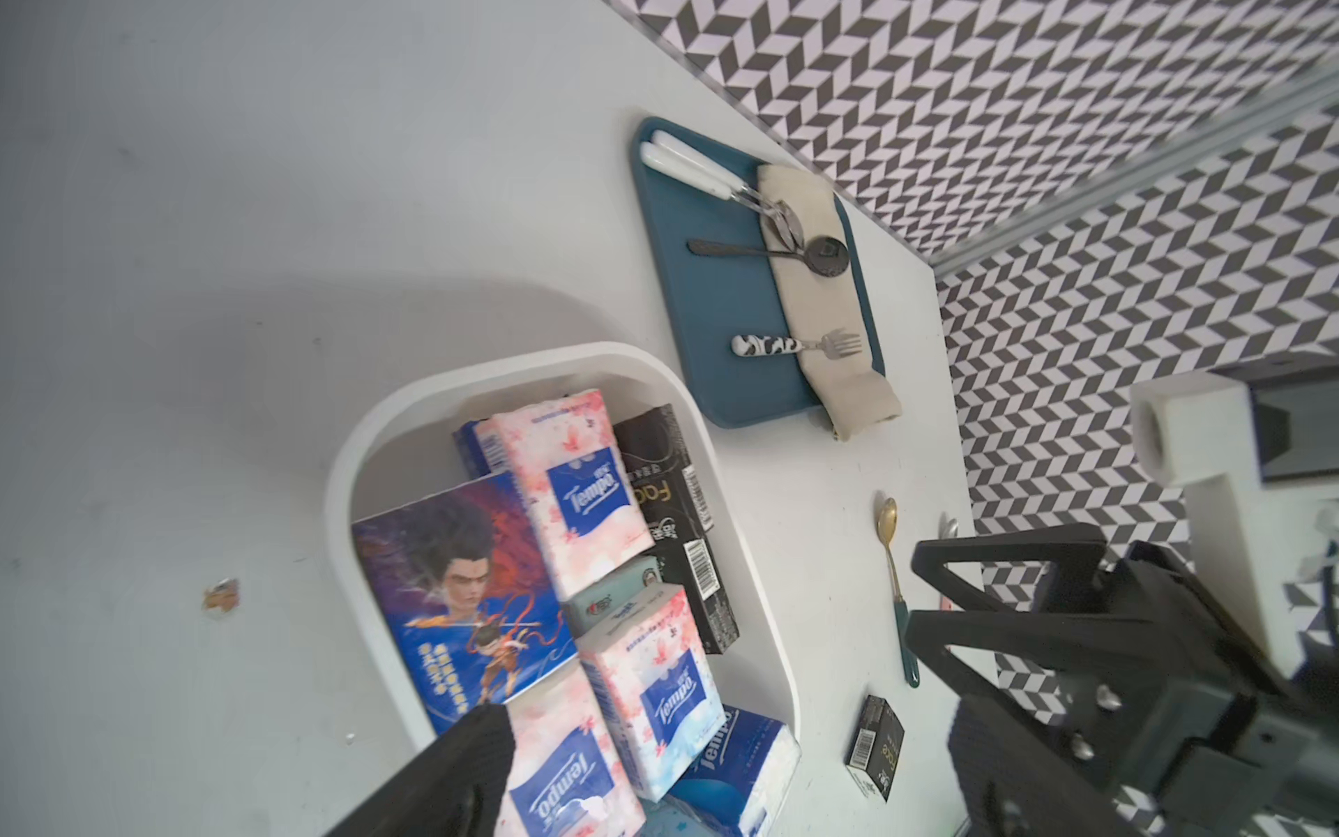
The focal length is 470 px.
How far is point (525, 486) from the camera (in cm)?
18.7
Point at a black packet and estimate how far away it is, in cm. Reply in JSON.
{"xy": [662, 475], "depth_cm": 22.6}
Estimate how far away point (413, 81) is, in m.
0.24
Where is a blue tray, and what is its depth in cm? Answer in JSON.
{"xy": [722, 300], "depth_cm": 37.6}
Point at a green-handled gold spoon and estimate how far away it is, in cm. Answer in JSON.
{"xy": [890, 507], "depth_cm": 49.1}
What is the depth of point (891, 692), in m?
0.46
